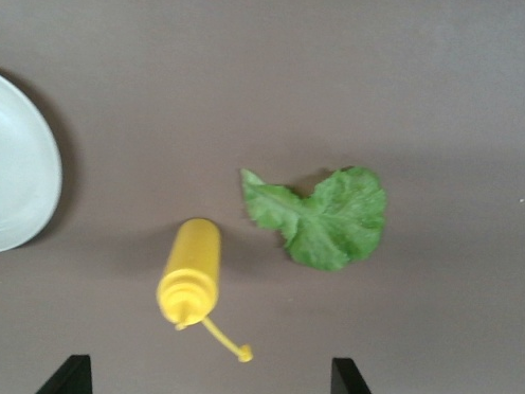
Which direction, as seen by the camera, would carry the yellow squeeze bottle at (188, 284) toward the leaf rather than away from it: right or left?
Right

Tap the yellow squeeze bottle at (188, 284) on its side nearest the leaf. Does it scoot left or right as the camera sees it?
Left

